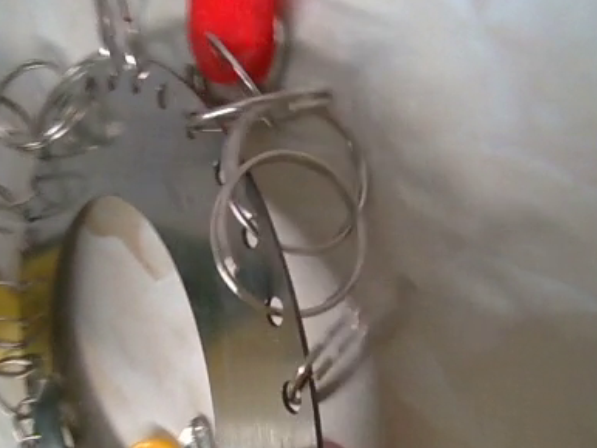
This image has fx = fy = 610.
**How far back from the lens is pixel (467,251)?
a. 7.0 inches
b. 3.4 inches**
b.

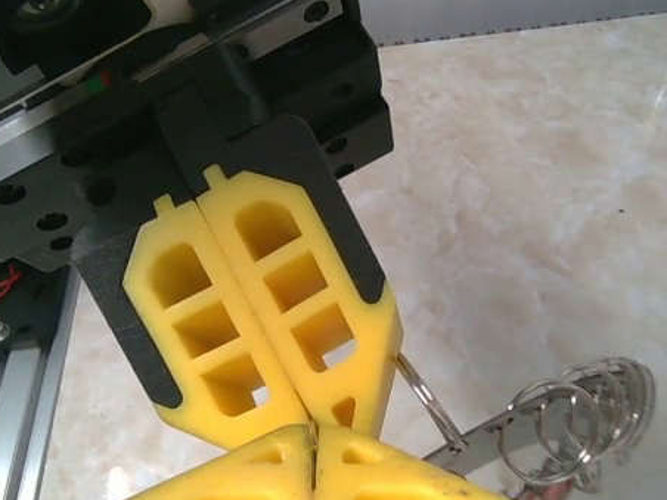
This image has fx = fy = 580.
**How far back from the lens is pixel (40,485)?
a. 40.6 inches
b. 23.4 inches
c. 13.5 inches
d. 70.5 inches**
c.

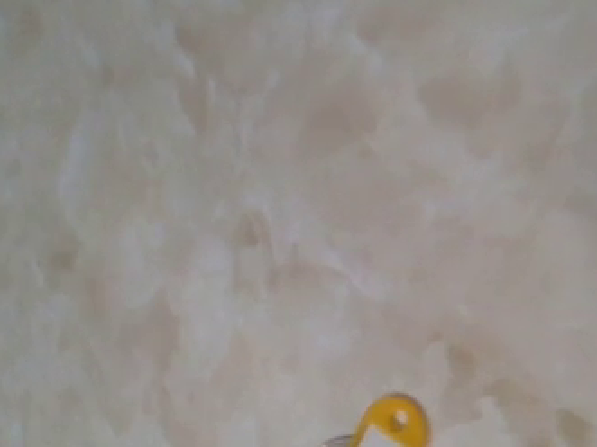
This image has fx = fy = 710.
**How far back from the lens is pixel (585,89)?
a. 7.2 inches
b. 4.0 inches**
a.

